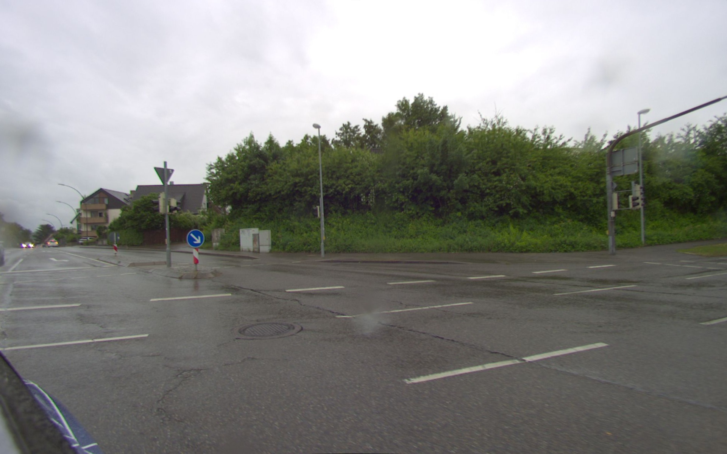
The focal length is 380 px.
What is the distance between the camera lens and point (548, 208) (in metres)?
25.7

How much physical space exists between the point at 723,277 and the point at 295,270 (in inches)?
540

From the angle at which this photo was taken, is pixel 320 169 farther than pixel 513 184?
Yes

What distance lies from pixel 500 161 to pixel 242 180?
20.5m

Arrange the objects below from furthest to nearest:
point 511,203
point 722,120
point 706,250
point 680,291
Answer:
point 722,120 > point 511,203 > point 706,250 > point 680,291

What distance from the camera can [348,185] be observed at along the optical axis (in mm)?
26968

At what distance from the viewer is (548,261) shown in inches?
670

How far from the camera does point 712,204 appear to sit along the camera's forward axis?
94.6 ft

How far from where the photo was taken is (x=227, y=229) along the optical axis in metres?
31.3

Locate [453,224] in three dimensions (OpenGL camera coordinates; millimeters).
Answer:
(6156, 54, -24358)

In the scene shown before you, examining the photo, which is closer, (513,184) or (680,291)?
(680,291)

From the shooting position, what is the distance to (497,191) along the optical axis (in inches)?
982

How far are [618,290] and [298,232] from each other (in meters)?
20.2

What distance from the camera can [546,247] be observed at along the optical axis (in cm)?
2075

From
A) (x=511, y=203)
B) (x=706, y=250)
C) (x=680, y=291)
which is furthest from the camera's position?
(x=511, y=203)

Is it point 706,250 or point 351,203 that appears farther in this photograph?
point 351,203

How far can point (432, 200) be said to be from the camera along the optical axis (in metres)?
26.4

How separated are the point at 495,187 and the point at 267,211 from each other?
1713cm

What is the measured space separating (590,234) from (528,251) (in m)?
5.91

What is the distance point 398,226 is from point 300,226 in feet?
22.4

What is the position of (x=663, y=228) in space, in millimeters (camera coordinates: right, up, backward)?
(21207, -195, -26189)

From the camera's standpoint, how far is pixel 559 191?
2481 centimetres

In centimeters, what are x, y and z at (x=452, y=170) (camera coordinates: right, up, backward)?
(665, 378, -2644)
